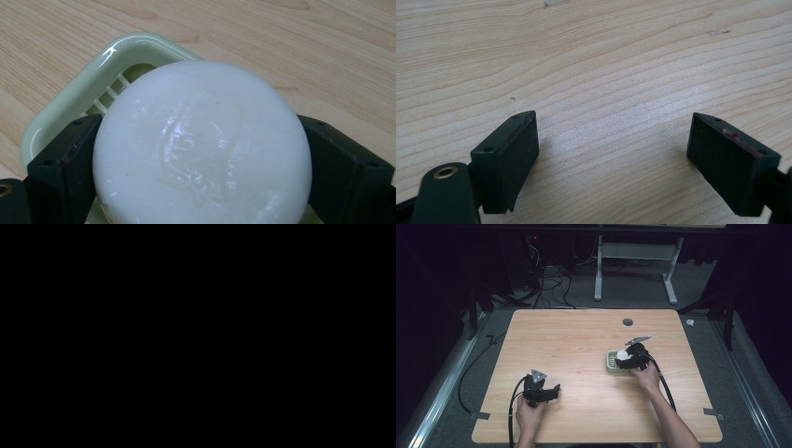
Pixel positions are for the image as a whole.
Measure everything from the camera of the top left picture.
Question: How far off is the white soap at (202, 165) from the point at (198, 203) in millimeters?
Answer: 10mm

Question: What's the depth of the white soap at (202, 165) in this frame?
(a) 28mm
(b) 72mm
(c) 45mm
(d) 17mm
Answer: (b) 72mm

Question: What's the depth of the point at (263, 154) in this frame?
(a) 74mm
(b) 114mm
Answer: (a) 74mm

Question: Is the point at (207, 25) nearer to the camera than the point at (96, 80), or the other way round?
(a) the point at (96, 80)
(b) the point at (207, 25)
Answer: (a) the point at (96, 80)

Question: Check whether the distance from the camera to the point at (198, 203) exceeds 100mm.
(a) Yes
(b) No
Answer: (b) No

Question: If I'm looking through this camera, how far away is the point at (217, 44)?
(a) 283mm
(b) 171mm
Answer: (b) 171mm

